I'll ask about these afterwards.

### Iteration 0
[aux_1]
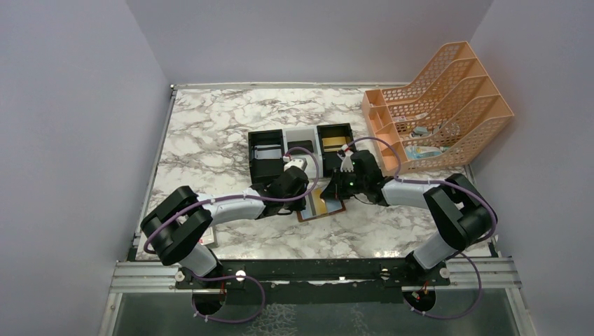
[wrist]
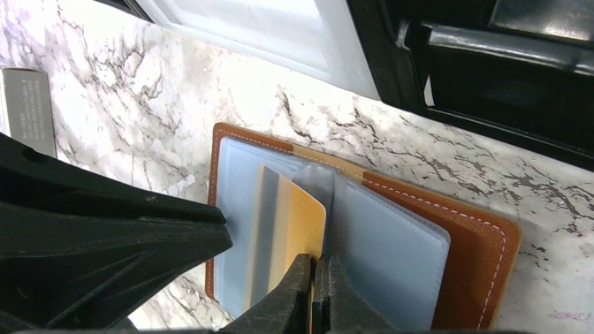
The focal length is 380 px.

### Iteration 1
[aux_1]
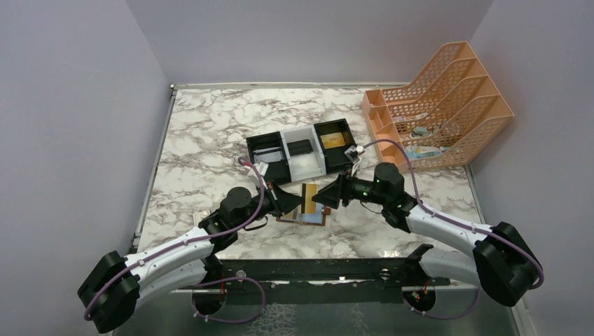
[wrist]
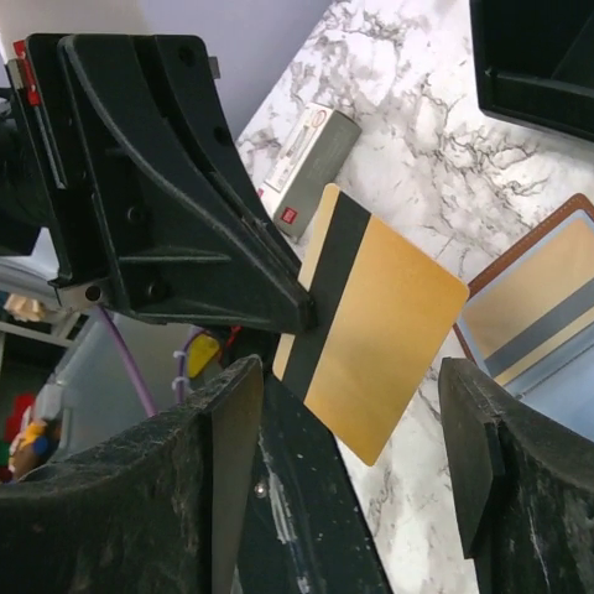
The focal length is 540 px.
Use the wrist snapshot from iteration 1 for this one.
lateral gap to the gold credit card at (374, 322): 6 millimeters to the right
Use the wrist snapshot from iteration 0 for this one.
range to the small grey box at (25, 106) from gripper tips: 362 millimeters
